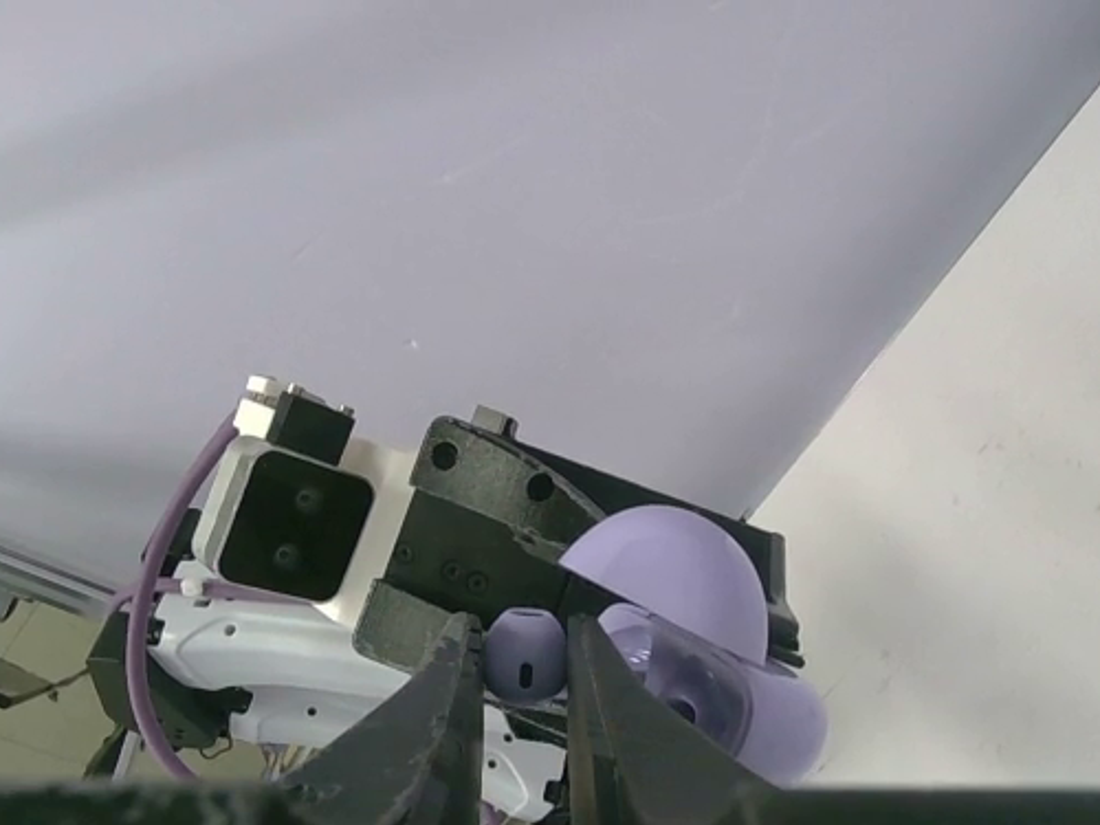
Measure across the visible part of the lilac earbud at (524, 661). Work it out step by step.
Real size ≈ 1.6 cm
Endpoints: (524, 608), (524, 702)
Apparent size = 702 − 608 = 94 px
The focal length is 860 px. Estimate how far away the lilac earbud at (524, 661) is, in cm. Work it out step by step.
Distance = focal length × real size ÷ apparent size = 860 × 1.6 ÷ 94 = 14.6 cm
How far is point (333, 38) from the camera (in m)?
0.591
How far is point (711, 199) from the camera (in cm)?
67.7
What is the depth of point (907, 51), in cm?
63.5
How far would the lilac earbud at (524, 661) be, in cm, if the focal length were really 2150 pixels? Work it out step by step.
Distance = focal length × real size ÷ apparent size = 2150 × 1.6 ÷ 94 = 36.6 cm
